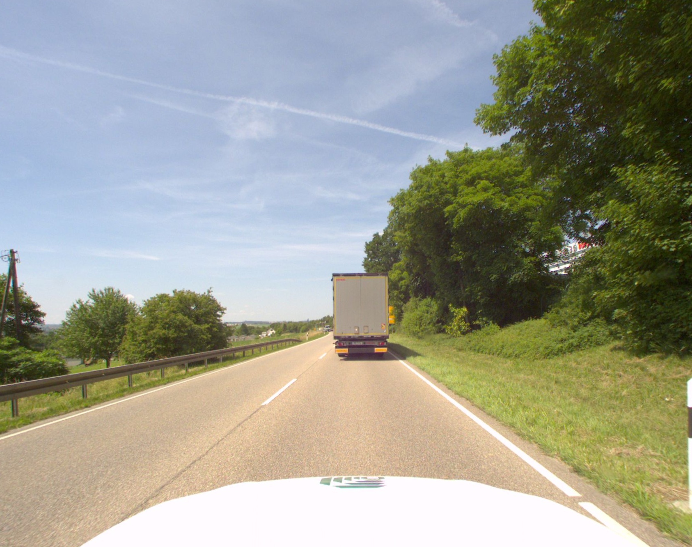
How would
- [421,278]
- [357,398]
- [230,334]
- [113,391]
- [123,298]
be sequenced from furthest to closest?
[421,278]
[123,298]
[230,334]
[113,391]
[357,398]

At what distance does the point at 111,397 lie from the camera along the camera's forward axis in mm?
9760

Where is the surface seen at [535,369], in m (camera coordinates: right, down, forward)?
(6.45, 3.21, 13.15)

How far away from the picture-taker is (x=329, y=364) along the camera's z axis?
16391mm

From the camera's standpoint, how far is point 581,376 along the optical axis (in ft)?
36.1

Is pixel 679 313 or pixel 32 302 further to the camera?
pixel 32 302

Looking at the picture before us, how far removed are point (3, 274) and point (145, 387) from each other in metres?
25.5

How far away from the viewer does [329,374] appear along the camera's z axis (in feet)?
41.6

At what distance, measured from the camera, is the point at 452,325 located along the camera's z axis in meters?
27.0

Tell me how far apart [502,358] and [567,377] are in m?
6.03

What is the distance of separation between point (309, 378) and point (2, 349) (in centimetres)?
2161

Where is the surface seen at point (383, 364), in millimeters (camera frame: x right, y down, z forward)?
(1533, 3718, 15964)

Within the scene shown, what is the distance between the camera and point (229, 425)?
19.8 feet

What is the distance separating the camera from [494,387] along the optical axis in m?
9.27

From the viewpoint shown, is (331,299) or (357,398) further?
(331,299)

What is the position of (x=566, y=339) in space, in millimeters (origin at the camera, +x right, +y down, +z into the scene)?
(8517, 2512, 15108)

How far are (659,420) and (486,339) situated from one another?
49.3ft

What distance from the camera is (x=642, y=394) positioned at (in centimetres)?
819

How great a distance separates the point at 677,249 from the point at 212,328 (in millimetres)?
21166

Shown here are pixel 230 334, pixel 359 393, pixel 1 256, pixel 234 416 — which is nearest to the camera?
pixel 234 416

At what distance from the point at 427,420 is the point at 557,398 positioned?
11.7 ft

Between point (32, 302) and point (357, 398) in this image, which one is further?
point (32, 302)

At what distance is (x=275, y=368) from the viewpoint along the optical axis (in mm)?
15521
